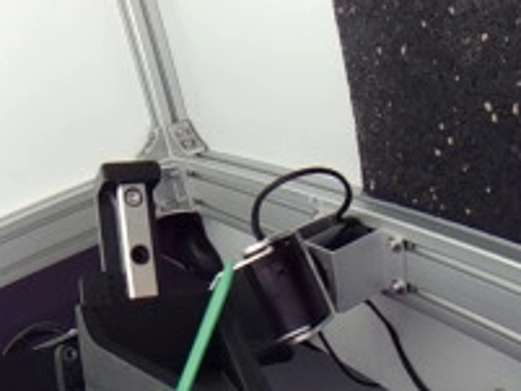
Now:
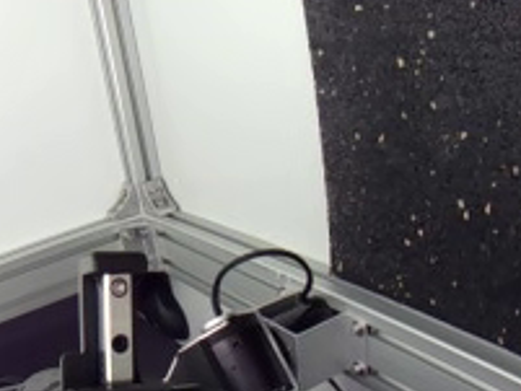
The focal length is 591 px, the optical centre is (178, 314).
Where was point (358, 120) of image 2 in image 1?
[379, 34]
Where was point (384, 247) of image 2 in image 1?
[415, 160]
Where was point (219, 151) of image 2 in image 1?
[242, 83]
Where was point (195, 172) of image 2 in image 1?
[220, 108]
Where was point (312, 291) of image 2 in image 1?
[347, 210]
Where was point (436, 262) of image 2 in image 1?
[468, 170]
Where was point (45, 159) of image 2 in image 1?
[69, 106]
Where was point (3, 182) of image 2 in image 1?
[29, 132]
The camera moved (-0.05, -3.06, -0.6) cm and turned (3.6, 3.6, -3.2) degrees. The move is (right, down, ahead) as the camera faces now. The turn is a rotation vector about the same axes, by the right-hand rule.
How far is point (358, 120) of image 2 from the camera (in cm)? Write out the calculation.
Match in image 1: (379, 34)
Lens distortion: too large to triangulate
Depth ≈ 42.0 cm
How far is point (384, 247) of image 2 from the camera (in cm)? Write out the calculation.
Match in image 1: (415, 160)
Lens distortion: too large to triangulate
Depth ≈ 44.9 cm
